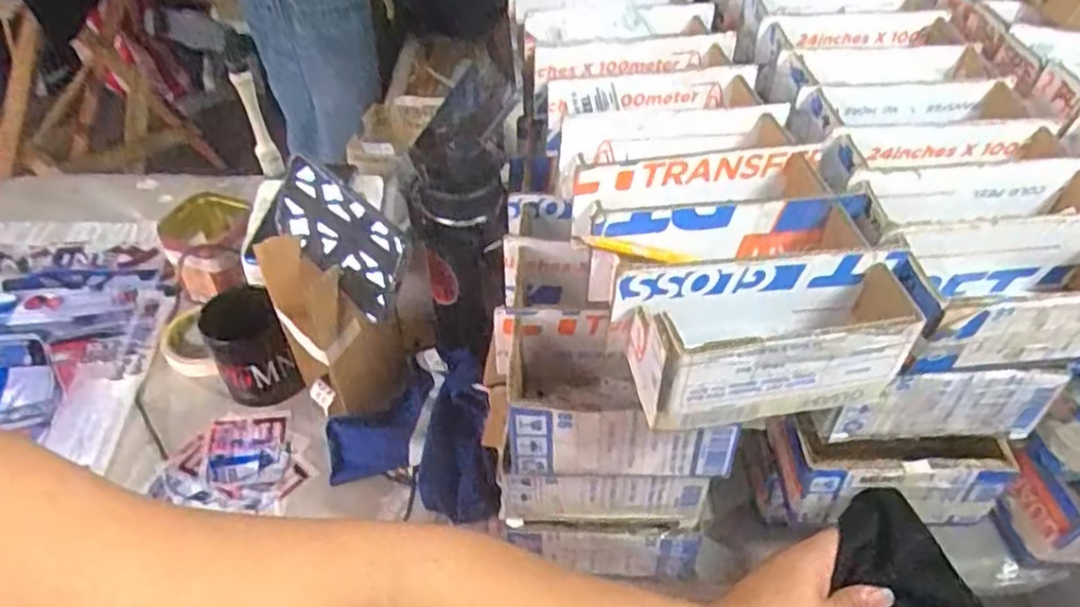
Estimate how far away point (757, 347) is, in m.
0.415
